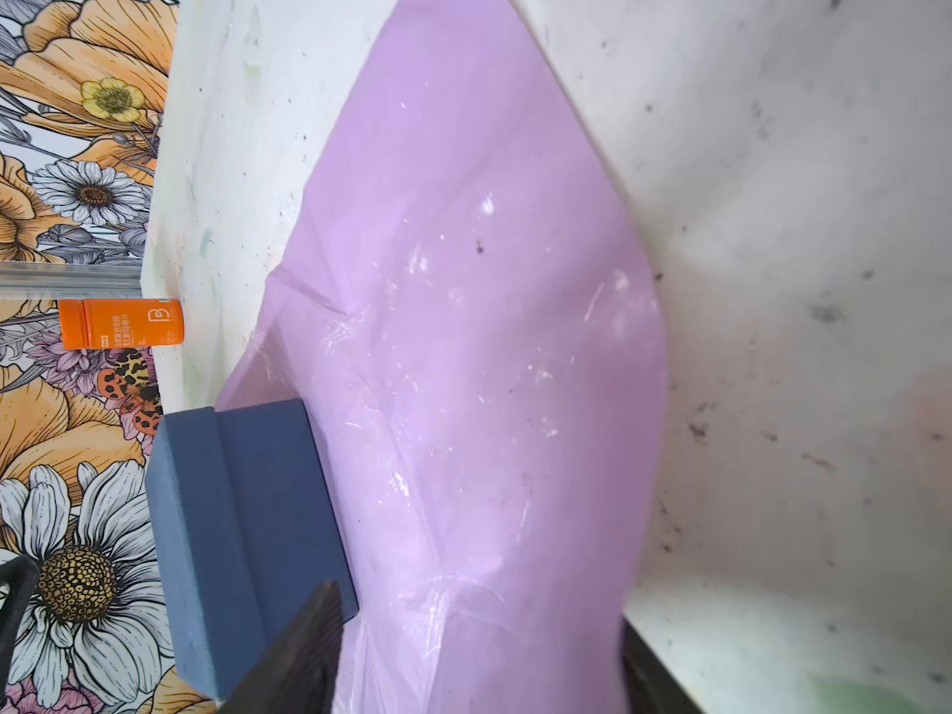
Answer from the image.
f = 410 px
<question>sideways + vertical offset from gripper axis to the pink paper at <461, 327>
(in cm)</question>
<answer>Right: 0.4 cm, up: 3.1 cm.</answer>
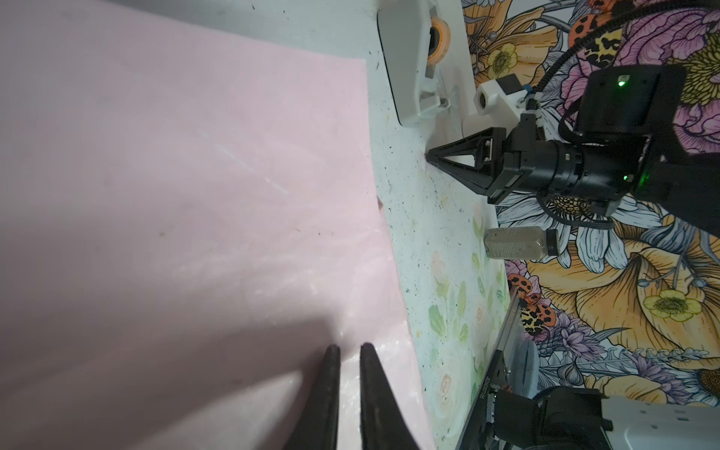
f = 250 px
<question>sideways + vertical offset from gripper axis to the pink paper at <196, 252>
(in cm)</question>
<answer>Left: 3.7 cm, up: 5.3 cm.</answer>
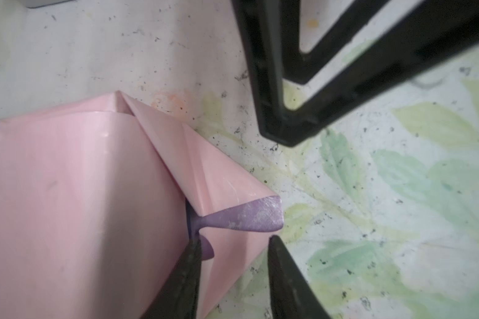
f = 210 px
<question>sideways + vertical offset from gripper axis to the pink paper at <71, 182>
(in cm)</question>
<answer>Left: 7.2 cm, up: 2.7 cm.</answer>
